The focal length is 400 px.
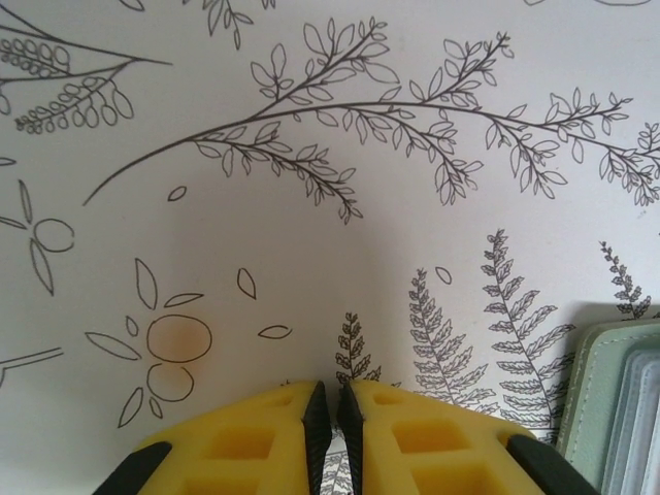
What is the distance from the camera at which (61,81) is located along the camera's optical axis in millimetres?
69

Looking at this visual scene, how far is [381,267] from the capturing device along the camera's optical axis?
0.09m

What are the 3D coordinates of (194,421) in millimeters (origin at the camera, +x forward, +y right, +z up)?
(69, -24, -30)

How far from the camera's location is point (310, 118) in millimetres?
77

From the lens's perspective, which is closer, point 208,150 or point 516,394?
point 208,150

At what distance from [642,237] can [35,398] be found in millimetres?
140

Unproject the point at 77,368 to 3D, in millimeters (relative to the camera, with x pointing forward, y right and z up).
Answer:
(80, -52, -24)

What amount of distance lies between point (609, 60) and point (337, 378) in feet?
0.30

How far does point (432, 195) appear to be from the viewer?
0.279ft

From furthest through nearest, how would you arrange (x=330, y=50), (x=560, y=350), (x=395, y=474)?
(x=560, y=350) > (x=330, y=50) > (x=395, y=474)

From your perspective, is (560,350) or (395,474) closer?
(395,474)

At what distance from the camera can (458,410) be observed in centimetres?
7.1

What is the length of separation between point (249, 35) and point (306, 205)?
1.29 inches

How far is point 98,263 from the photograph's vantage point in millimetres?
77

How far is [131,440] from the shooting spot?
0.09m

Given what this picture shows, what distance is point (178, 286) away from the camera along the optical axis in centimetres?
8.0

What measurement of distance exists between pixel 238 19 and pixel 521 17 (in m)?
0.06
